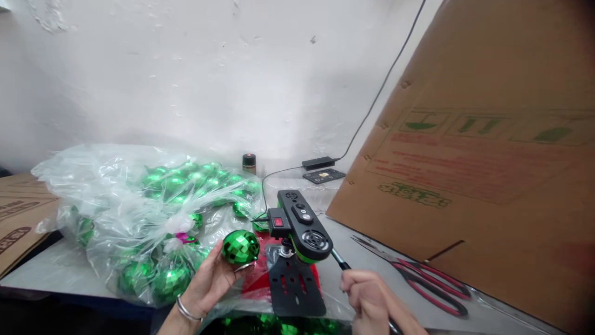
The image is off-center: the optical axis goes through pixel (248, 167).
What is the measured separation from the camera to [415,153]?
29.6 cm

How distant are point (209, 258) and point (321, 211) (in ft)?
1.496

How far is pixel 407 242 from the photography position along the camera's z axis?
376 mm

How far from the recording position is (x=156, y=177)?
0.458 metres

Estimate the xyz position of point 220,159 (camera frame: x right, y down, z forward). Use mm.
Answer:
(-148, -60, 780)

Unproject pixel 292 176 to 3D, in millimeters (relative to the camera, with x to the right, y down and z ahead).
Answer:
(178, 46, 574)

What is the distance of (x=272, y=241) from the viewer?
15.83 inches

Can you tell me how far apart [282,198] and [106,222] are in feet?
1.238

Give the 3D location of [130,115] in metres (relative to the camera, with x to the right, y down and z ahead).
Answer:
(-0.514, -0.303, 0.637)

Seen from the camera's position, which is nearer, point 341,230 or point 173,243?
point 173,243

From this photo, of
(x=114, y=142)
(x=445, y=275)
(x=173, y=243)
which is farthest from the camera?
(x=114, y=142)

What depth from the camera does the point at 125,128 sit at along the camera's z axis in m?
0.672

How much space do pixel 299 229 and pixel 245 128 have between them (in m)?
0.601

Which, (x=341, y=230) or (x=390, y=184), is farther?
(x=341, y=230)

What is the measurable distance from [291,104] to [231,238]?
677 mm

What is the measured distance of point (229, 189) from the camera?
48.7cm

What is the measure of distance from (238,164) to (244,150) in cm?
11.6

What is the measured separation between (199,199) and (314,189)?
379 mm

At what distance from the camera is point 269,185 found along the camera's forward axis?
52.4 cm

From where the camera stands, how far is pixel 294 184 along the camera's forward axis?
1.716ft

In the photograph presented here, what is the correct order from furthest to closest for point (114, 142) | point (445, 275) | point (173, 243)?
point (114, 142) → point (445, 275) → point (173, 243)

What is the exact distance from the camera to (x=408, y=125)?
28.5cm
